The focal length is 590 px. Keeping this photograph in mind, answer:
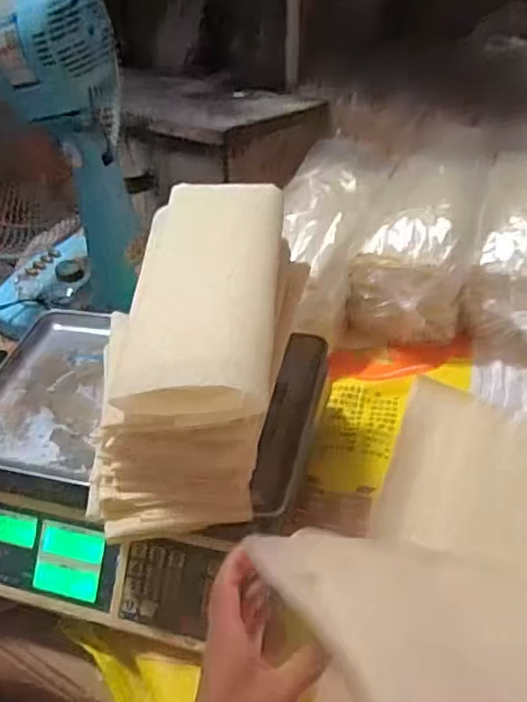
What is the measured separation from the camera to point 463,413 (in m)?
0.675

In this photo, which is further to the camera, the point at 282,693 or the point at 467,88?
the point at 467,88

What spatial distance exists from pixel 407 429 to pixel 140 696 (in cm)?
38.9

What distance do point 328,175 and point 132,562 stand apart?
1.775 feet

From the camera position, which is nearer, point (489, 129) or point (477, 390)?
point (477, 390)

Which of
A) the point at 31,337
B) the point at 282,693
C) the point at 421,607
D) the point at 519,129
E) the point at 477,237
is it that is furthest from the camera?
the point at 519,129

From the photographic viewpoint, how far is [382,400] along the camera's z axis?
0.703 meters

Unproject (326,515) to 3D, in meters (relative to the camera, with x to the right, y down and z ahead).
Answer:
(0.061, 0.168, 0.576)

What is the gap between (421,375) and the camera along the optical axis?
0.706m

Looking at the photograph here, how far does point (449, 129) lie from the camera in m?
0.938

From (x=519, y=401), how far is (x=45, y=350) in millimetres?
538

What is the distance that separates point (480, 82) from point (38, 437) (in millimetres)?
857

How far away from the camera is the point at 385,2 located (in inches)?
45.89

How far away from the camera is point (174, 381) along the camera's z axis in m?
0.412

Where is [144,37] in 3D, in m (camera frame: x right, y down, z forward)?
(-0.287, -0.710, 1.493)

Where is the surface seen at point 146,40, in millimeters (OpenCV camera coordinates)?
(-282, -702, 1490)

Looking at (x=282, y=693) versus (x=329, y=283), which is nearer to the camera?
(x=282, y=693)

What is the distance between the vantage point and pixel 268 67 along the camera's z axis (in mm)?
1208

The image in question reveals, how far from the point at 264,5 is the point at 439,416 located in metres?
0.886

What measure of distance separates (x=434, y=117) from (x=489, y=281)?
0.363 m

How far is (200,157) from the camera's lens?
0.891 meters

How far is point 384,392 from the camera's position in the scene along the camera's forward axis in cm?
71.3

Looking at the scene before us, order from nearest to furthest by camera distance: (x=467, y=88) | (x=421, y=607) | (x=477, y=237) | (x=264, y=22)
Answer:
(x=421, y=607)
(x=477, y=237)
(x=467, y=88)
(x=264, y=22)
